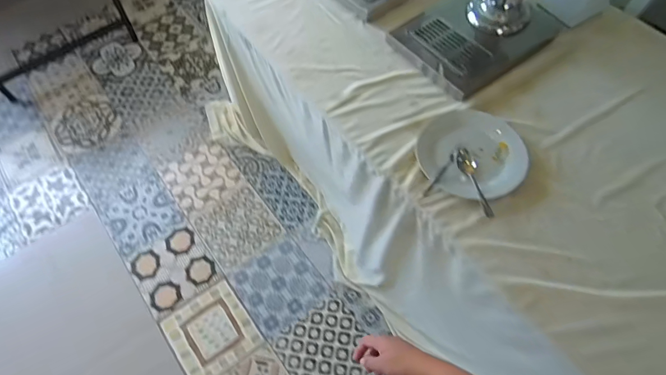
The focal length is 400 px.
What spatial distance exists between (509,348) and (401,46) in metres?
0.760

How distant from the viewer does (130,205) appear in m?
1.640

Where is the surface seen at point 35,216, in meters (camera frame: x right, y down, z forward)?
(-1.299, 0.124, 1.609)

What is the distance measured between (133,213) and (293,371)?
3.053ft

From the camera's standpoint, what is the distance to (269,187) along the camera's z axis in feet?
5.598

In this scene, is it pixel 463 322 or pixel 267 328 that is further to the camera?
pixel 267 328

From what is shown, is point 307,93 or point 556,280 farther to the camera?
point 307,93

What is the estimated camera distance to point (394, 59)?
3.551ft

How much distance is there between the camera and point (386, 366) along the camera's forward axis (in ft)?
1.852

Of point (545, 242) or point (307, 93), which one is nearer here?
point (545, 242)

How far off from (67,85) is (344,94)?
1742 mm

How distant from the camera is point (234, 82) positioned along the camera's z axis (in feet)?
4.867

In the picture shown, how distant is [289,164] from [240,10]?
69.5 centimetres

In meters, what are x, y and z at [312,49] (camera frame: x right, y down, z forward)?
(-0.062, -0.374, 1.130)

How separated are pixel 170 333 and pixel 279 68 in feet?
3.299

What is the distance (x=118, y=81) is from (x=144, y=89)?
16.1cm

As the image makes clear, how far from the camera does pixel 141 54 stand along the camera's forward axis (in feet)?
6.921

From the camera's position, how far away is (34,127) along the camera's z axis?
1858 mm

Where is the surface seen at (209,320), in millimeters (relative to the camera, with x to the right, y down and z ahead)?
(-467, 496, 1424)

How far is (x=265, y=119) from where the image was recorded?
1.546m

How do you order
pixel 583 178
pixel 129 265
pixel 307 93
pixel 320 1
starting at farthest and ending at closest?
pixel 129 265, pixel 320 1, pixel 307 93, pixel 583 178

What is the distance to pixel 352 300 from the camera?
147.2 centimetres

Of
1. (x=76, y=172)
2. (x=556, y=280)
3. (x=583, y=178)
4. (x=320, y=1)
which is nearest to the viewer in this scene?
(x=556, y=280)
